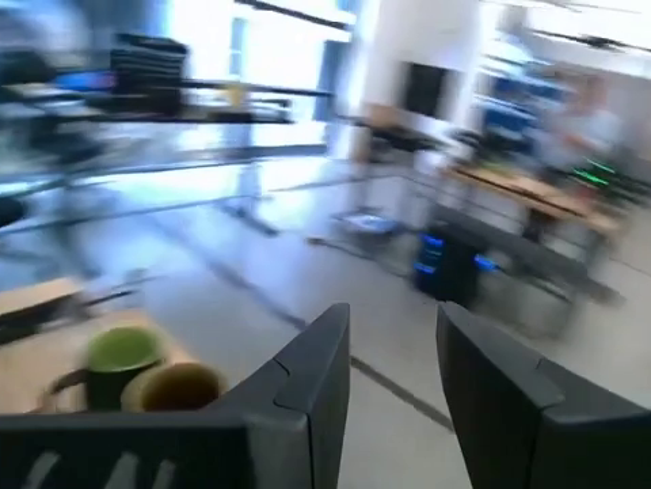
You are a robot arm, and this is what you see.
Where along the depth axis is the point at x=231, y=170, counting from the camera?
Answer:
approx. 4.86 m
For this image, is the camera closer to the point at x=273, y=203 or not, when compared with the point at x=346, y=150? Reply YES or NO.
Answer:
YES
Need depth of the point at x=510, y=40 from the camera.
Answer:
approx. 4.20 m
Estimate the distance between the camera and the point at x=575, y=253.
Answer:
approx. 2.97 m
Is it the case that the point at x=242, y=174 is closer to the camera than the point at x=235, y=249? Reply YES or NO.
Answer:
NO
How far apart, point to point, are the point at x=273, y=203 and the point at x=231, y=170?
Answer:
approx. 0.87 m
